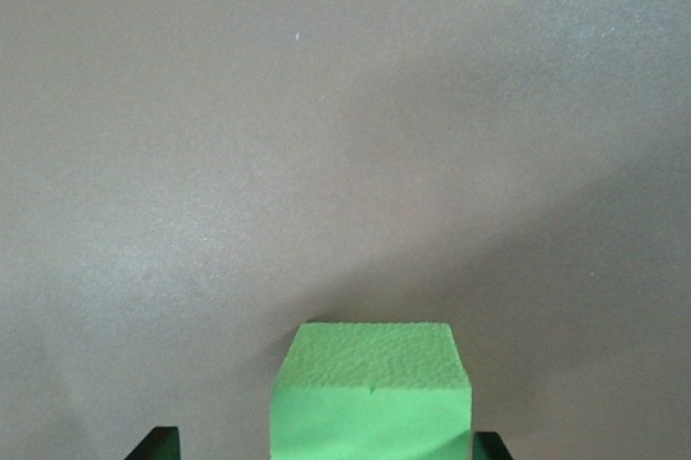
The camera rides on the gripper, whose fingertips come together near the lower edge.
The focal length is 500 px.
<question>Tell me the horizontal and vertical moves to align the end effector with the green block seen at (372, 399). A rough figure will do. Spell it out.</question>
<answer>right by one centimetre, then up by three centimetres</answer>
